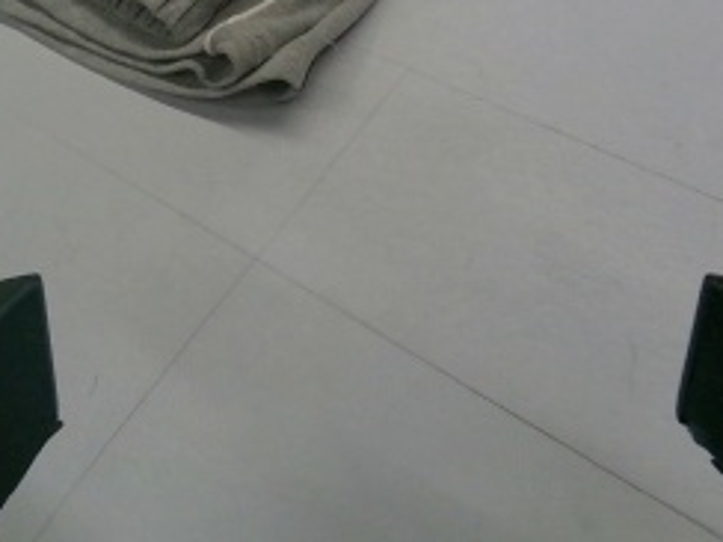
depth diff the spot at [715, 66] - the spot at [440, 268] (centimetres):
3.2
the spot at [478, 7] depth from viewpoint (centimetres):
25.0
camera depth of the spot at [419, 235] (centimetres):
20.6
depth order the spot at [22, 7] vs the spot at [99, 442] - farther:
spot at [22, 7]
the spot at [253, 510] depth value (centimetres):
17.0
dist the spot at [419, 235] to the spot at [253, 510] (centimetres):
9.6
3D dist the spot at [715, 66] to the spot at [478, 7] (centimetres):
8.5
